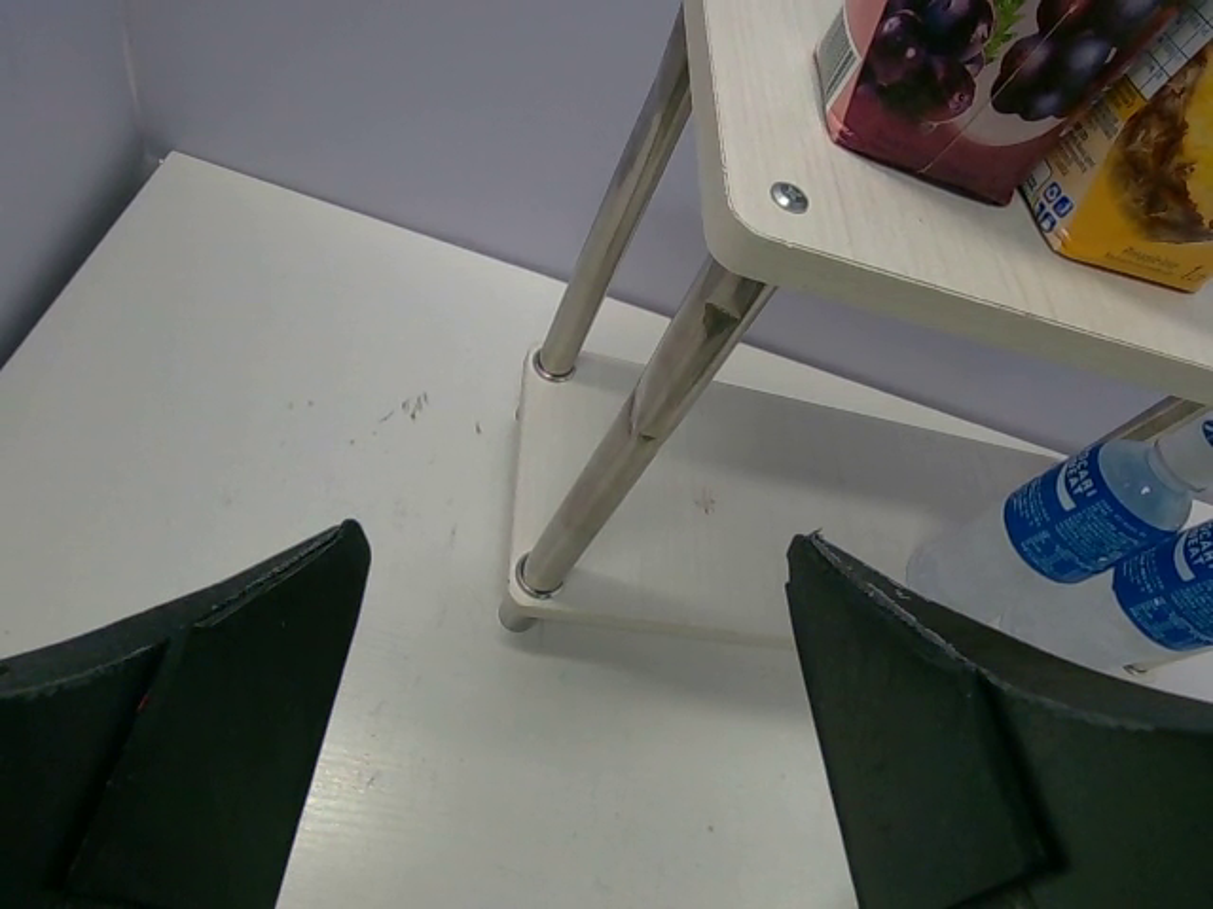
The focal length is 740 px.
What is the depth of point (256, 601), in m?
0.105
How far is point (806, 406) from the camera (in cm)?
58.1
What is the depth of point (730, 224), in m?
0.203
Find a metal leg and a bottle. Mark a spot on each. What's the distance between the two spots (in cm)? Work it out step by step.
Metal leg: pixel (668, 105), depth ~ 34.8 cm
Bottle: pixel (1109, 502), depth ~ 39.1 cm
Difference across the image ~ 30.6 cm
Depth difference = 39.1 - 34.8 = 4.3 cm
Total distance = sqrt(difference across the image**2 + depth difference**2) = sqrt(30.6**2 + 4.3**2) = 30.9 cm
